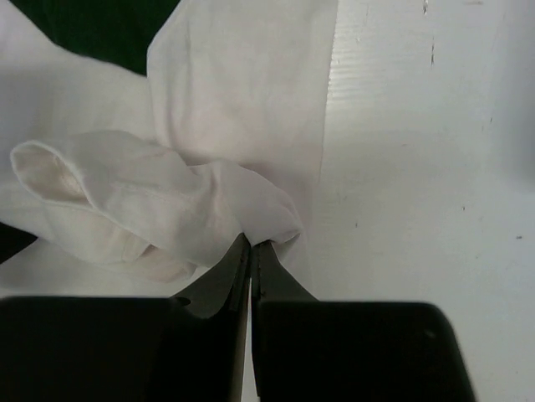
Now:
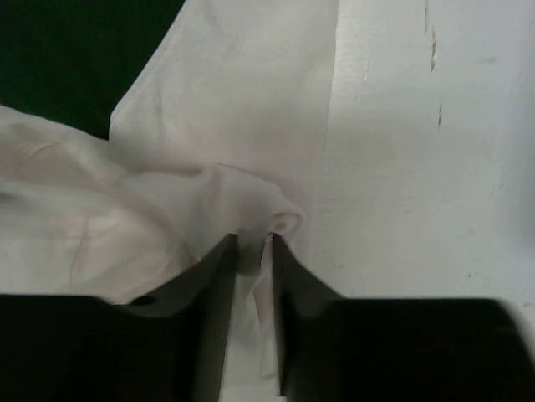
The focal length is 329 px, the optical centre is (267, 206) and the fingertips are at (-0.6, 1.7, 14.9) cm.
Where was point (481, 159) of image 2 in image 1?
[471, 96]
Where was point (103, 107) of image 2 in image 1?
[139, 43]
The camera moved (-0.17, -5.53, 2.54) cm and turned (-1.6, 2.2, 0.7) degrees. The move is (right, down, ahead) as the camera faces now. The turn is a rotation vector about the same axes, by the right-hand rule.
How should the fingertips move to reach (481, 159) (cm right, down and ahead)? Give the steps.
In image 1: (471, 96)
Lens distortion: small
With the camera's turn undone = (471, 96) rotated by (1.6, -2.2, -0.7) degrees = (454, 86)
Parallax in y = 86 − 159 = -73 px
Pixels from centre = 86 − 206 = -120 px
Depth = (focal length × move down − pixels from centre × move ahead) ÷ parallax = (329 × (-5.53) − (-120) × 2.54) ÷ (-73) = (-1819.37 − (-304.8)) ÷ (-73) = -1514.57 ÷ (-73) = 20.7 cm
Right of the camera ≈ 13.6 cm
Down from the camera ≈ -3.0 cm
From the fingertips = (right, down, depth) − fingertips = (13.6, -3.0, 20.7) − (-0.6, 1.7, 14.9) = (14.2, -4.7, 5.8) cm
Would the fingertips close on that exact spot? no
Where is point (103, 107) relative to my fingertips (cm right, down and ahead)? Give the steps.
In image 1: (139, 43)
Lens distortion: small
With the camera's turn undone = (139, 43) rotated by (1.6, -2.2, -0.7) degrees = (120, 30)
Parallax in y = 30 − 107 = -77 px
Pixels from centre = 30 − 206 = -176 px
Depth = (focal length × move down − pixels from centre × move ahead) ÷ parallax = (329 × (-5.53) − (-176) × 2.54) ÷ (-77) = (-1819.37 − (-447.04)) ÷ (-77) = -1372.33 ÷ (-77) = 17.8 cm
Right of the camera = (x − centre x) × depth ÷ focal length = (103 − 267) × 17.8 ÷ 329 = -8.9 cm
Down from the camera = (y − centre y) × depth ÷ focal length = (107 − 206) × 17.8 ÷ 329 = -5.4 cm
From the fingertips = (right, down, depth) − fingertips = (-8.9, -5.4, 17.8) − (-0.6, 1.7, 14.9) = (-8.3, -7.1, 2.9) cm
Would the fingertips close on that exact spot? no
